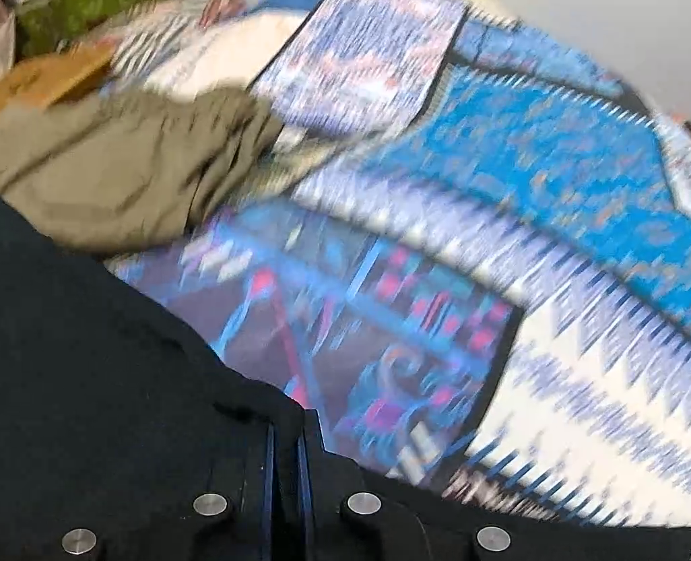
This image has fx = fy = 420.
In camera coordinates, the patterned bedspread near <560, 254> has a depth of 189 mm.
In camera coordinates, pixel <279, 193> has a depth of 201 mm.
From where the picture was taken, pixel <366, 353> is about 161 mm away.
